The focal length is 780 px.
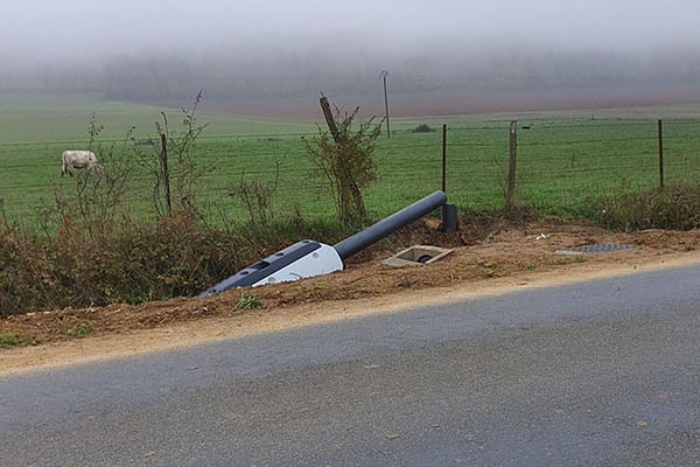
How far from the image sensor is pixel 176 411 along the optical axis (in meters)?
4.75

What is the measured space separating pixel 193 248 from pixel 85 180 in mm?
1738

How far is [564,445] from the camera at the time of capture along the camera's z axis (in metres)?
4.20

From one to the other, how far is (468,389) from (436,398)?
0.26 m

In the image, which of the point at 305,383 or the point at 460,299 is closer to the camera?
the point at 305,383

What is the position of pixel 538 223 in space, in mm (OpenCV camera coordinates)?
(3157, -166, 13078)

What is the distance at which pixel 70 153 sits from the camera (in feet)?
80.0

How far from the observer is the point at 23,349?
6.17 meters

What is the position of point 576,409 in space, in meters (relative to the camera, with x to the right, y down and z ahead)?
(1.36, 1.05, 4.68)

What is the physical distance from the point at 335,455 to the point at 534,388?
5.07ft

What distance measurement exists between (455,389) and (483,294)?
8.56 feet

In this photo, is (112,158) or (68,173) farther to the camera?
(68,173)

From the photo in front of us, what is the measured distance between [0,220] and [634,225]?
9576 mm

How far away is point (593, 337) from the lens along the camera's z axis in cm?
600

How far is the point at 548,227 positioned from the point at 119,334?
27.0 feet

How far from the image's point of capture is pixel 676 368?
17.5 feet

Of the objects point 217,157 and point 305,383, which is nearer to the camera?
point 305,383

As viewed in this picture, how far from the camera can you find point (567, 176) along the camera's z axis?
19.5 metres

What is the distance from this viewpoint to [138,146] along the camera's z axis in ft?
38.3

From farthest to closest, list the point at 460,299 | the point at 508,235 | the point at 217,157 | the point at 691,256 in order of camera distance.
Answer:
the point at 217,157, the point at 508,235, the point at 691,256, the point at 460,299

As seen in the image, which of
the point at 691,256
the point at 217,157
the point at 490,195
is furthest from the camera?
the point at 217,157

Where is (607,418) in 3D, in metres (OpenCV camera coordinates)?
(1.49, 1.07, 4.53)

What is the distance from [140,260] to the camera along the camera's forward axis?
360 inches
